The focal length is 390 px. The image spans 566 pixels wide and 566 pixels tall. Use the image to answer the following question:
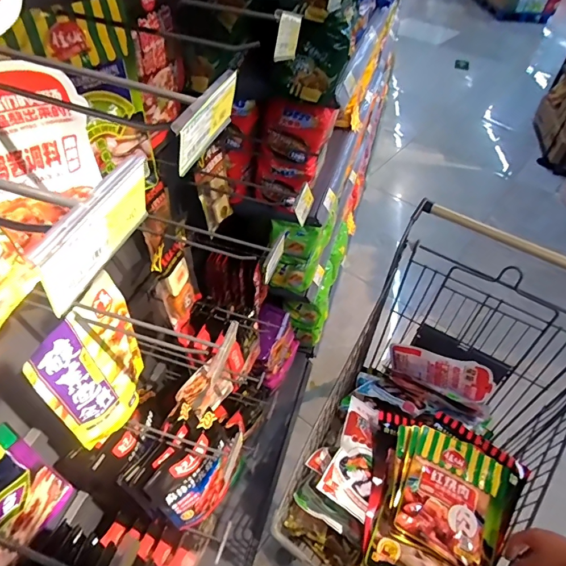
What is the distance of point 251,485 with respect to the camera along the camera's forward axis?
1.21 m

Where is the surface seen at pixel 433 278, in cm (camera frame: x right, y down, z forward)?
(36.6, -1.2, 95.7)

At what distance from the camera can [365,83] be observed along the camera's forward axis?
4.954 feet

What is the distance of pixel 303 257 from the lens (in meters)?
1.17

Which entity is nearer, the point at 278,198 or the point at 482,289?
the point at 482,289

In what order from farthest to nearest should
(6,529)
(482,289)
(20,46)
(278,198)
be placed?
(278,198) → (482,289) → (6,529) → (20,46)

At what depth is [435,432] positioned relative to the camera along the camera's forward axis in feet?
2.56

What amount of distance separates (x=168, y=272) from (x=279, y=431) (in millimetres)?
834

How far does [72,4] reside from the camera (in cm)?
46.8

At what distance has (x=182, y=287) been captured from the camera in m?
0.74

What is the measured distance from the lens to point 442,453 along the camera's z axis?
2.499ft

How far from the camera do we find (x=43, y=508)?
552 millimetres

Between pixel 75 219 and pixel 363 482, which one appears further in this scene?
pixel 363 482

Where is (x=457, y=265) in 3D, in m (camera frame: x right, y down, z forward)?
(0.409, -0.041, 0.919)

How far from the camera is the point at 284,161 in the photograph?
3.182 feet

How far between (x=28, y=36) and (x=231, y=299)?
77.7 cm

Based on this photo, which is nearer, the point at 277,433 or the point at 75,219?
the point at 75,219

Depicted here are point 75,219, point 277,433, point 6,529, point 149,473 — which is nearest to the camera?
point 75,219

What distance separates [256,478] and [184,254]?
83.1 centimetres

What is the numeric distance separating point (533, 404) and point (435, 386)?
227 millimetres

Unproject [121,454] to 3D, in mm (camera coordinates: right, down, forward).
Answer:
(-311, 329, 761)

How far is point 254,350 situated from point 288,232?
1.129 feet

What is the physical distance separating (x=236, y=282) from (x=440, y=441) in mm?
630
